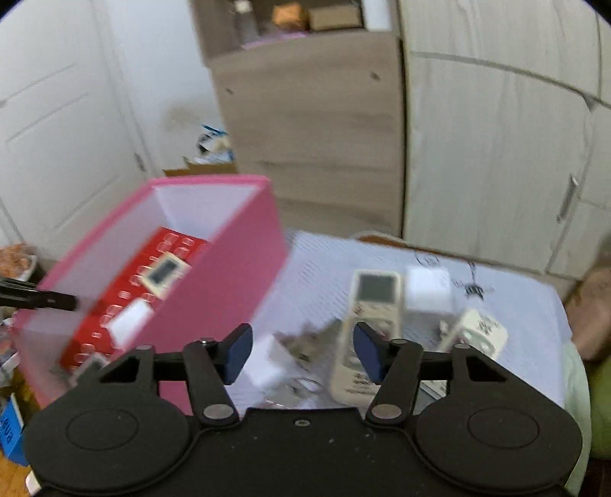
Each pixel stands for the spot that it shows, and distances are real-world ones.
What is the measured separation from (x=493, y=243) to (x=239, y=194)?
559 mm

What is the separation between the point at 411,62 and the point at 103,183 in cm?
140.7

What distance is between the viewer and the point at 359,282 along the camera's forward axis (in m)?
0.265

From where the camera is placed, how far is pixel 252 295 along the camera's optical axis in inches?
11.24

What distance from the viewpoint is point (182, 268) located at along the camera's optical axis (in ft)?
1.084

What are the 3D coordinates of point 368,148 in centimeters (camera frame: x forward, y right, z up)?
(56.5, 14.1, 25.0)

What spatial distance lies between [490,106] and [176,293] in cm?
54.6

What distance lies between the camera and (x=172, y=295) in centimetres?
18.2

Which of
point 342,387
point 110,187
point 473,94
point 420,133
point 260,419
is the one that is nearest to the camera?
point 260,419

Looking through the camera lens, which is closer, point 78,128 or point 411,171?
point 411,171

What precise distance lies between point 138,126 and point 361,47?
133.1 cm

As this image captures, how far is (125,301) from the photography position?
0.307 m

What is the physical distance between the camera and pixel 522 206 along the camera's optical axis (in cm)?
45.3

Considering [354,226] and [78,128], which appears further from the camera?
[78,128]

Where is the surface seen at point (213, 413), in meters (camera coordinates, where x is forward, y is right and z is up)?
(0.056, -0.020, -0.033)

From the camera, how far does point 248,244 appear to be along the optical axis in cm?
26.4

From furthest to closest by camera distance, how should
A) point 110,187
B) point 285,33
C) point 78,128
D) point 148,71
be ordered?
point 110,187 > point 148,71 > point 78,128 > point 285,33

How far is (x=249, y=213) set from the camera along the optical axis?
25.6 cm

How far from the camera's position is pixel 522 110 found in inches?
13.15

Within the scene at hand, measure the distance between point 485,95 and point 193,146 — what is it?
127.5cm

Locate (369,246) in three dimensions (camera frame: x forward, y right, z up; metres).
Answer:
(0.348, 0.083, 0.024)

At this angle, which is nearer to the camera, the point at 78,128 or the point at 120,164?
the point at 78,128

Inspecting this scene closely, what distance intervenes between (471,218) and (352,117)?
33.1cm
